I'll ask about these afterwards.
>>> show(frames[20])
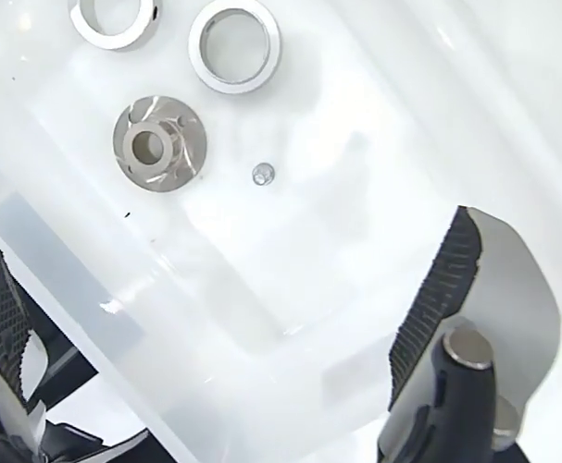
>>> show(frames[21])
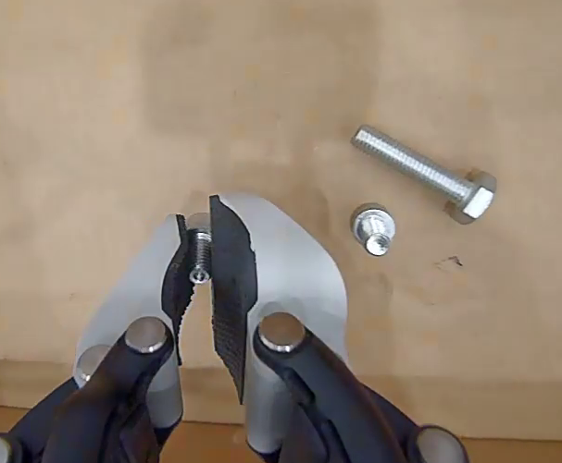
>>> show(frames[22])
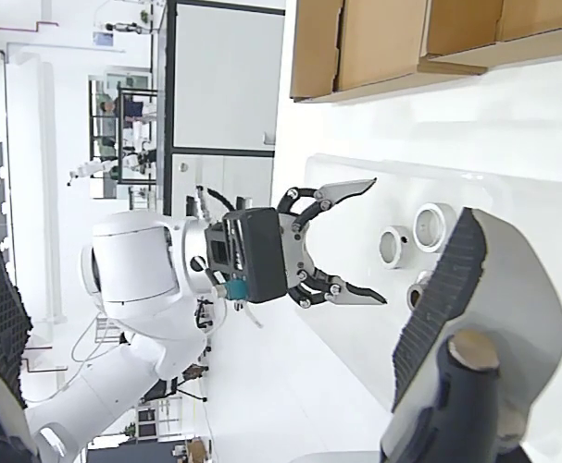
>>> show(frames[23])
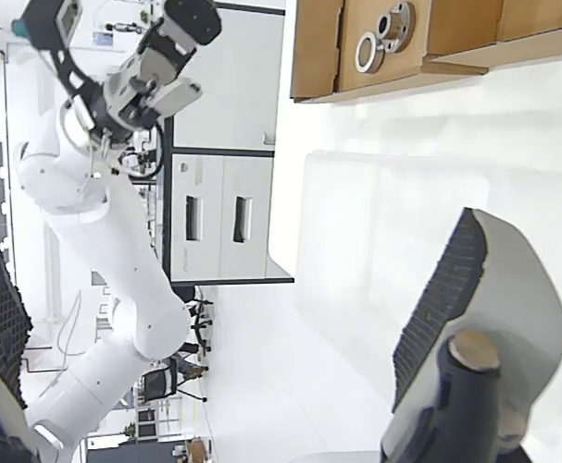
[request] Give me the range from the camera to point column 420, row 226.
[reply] 48.8 cm
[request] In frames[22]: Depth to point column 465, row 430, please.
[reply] 6.8 cm
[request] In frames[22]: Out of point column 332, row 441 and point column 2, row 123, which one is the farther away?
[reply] point column 2, row 123
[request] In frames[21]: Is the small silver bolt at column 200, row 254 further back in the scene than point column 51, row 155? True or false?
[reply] false
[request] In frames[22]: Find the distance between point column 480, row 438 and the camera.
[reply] 6.7 cm
